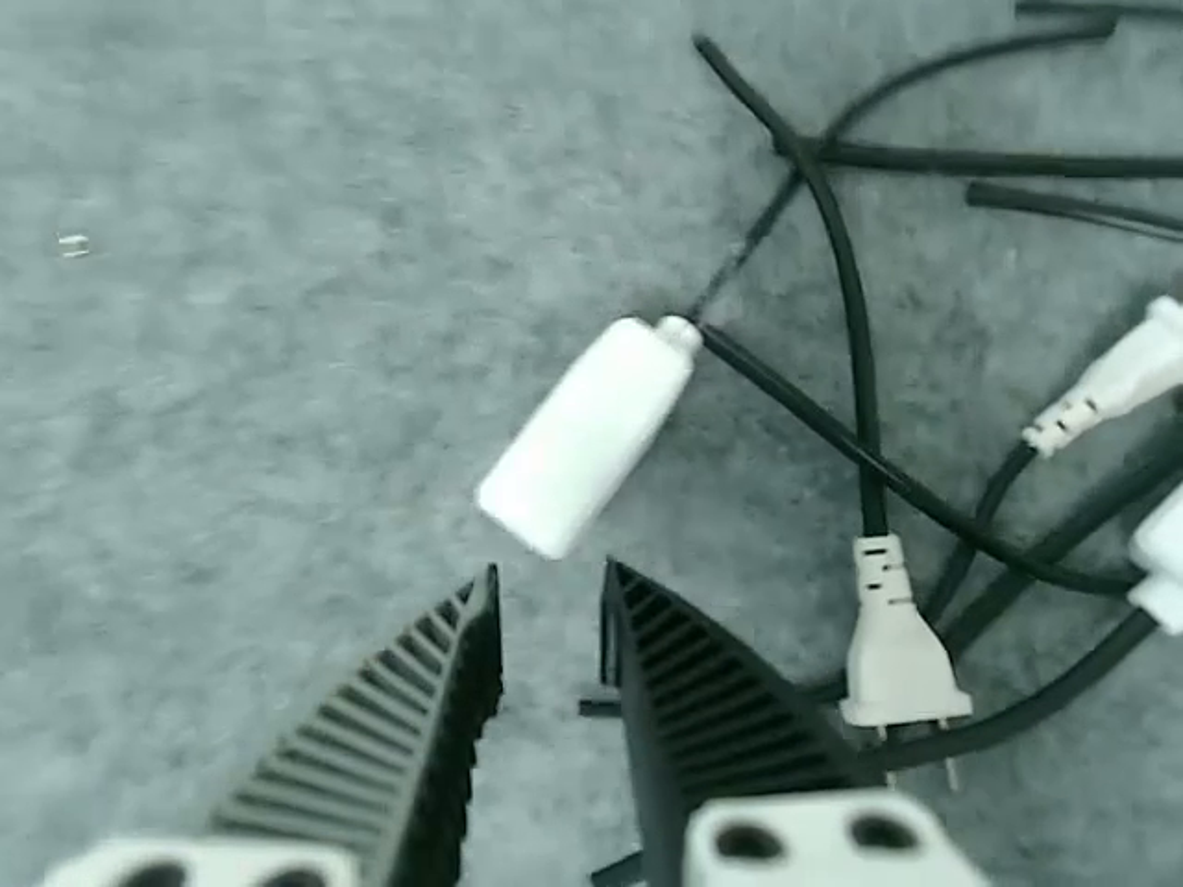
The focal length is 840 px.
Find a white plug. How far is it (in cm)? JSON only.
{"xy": [605, 411], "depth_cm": 14.3}
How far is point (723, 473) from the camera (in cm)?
16.6
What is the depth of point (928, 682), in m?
0.15
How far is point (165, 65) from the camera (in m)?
0.17
